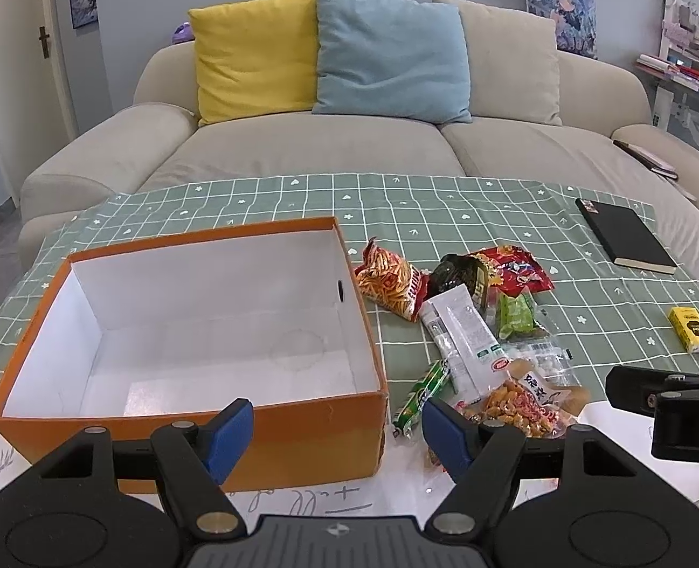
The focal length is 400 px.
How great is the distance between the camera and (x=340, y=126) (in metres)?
0.974

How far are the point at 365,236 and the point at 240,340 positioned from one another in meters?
0.254

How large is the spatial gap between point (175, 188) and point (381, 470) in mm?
680

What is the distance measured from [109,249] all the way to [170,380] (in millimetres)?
151

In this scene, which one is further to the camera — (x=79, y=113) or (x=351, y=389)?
(x=79, y=113)

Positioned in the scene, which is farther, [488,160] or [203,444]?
[488,160]

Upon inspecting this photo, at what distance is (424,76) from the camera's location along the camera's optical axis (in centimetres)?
100.5

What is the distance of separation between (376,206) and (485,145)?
42.9cm

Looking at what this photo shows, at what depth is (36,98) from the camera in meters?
1.864

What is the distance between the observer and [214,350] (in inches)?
15.95

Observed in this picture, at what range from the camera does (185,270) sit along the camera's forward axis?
394 mm

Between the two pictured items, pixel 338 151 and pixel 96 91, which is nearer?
pixel 338 151

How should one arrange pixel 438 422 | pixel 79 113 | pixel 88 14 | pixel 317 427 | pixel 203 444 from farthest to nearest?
1. pixel 79 113
2. pixel 88 14
3. pixel 317 427
4. pixel 438 422
5. pixel 203 444

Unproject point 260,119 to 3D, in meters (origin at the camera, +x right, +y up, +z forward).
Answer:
(-0.251, 0.472, 1.066)

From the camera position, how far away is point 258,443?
24.0cm

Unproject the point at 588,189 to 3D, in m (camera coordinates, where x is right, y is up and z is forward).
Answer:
(0.526, 0.215, 0.759)

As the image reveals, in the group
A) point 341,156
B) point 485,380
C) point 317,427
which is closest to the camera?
point 317,427

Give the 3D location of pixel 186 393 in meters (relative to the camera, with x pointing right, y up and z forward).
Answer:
(-0.160, -0.106, 0.361)

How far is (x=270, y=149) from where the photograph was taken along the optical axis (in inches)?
33.97

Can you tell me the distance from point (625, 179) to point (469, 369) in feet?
2.684

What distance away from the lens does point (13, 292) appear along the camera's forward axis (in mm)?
490

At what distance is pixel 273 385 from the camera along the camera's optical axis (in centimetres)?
37.2

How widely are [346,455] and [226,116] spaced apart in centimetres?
111.3
